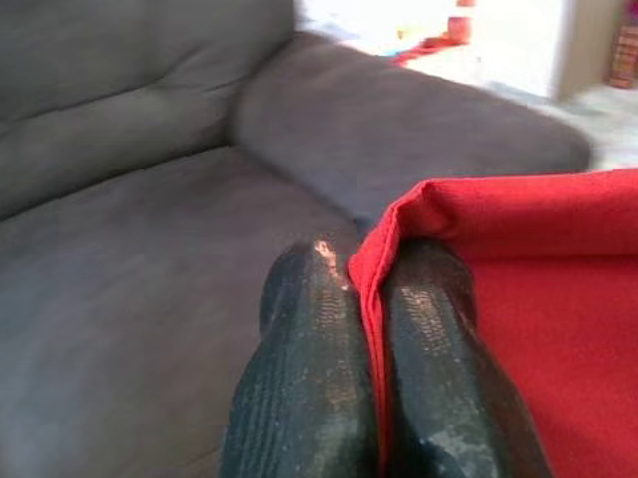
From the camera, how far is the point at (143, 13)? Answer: 845 millimeters
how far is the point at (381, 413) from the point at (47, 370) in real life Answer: 575 millimeters
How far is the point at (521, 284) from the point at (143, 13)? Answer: 886 millimeters
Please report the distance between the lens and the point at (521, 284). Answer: 102 millimeters
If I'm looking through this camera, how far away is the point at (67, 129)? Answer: 830 millimeters
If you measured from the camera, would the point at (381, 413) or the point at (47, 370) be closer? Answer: the point at (381, 413)
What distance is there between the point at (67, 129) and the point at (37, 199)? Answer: 117 millimeters
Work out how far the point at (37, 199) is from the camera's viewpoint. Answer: 836 millimeters
